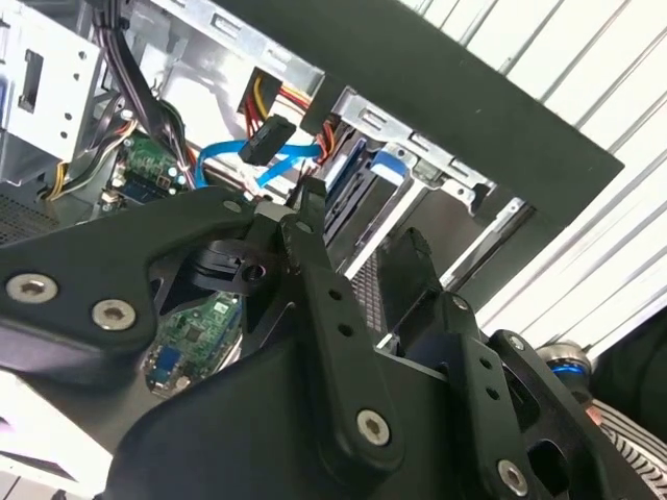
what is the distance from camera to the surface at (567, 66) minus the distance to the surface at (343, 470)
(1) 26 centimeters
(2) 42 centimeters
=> (1) 26 centimeters
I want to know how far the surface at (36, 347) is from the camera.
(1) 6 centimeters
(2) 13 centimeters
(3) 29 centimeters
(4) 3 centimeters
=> (1) 6 centimeters
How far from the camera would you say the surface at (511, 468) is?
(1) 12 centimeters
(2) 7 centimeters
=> (2) 7 centimeters
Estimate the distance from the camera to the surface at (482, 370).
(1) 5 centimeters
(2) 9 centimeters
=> (2) 9 centimeters
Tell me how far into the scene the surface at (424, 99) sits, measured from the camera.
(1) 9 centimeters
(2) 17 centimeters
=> (2) 17 centimeters
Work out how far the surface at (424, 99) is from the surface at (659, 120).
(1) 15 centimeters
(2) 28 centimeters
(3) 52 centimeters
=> (2) 28 centimeters
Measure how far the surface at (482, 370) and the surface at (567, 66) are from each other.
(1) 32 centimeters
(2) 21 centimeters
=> (1) 32 centimeters
